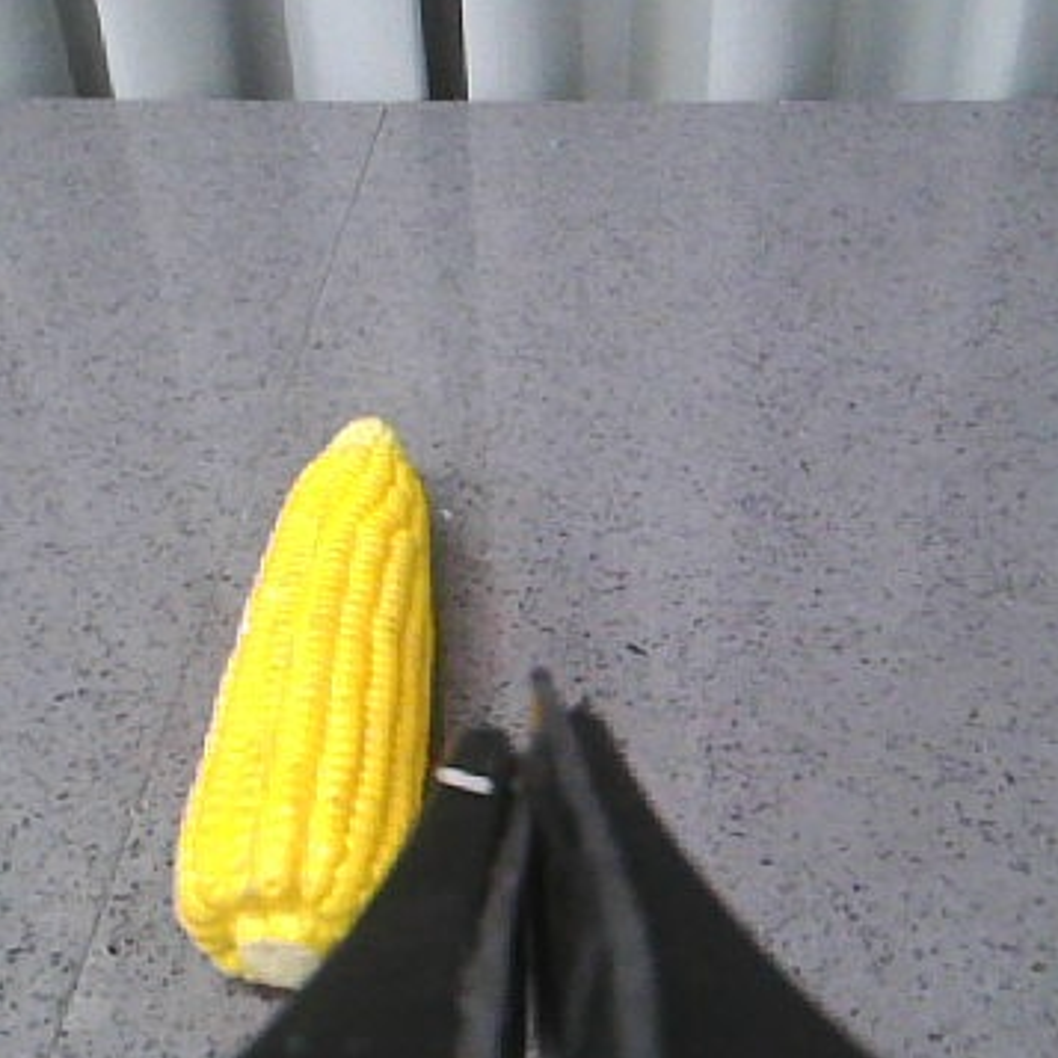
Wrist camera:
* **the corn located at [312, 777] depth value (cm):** 31.3
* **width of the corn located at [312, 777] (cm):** 4.9
